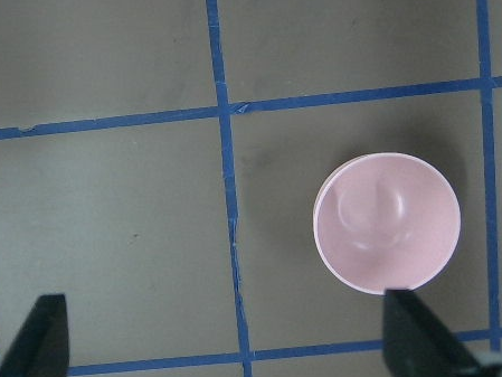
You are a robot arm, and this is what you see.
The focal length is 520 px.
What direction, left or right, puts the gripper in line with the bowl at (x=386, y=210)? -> Hmm, right.
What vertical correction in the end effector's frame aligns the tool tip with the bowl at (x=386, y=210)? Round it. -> It's 6 centimetres down.
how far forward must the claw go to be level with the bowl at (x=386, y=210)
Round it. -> That'd be 30 centimetres.
